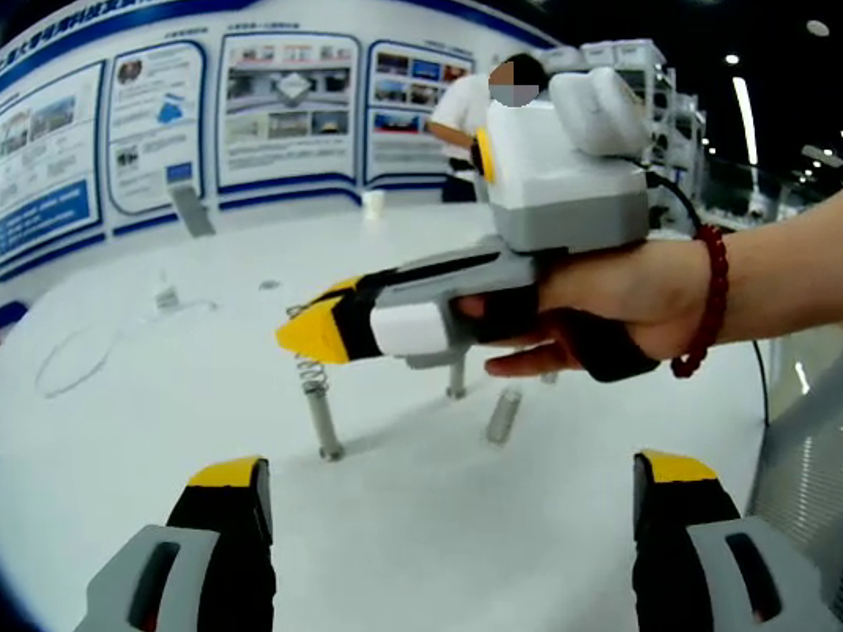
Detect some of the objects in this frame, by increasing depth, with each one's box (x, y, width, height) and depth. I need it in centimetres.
- red bead bracelet: [671, 224, 57, 154]; 11.0 cm
- metal cylinder: [306, 389, 39, 73]; 19.3 cm
- metal cylinder: [487, 388, 35, 58]; 22.9 cm
- metal cylinder: [446, 355, 20, 45]; 26.2 cm
- white paper cup: [361, 189, 25, 32]; 95.2 cm

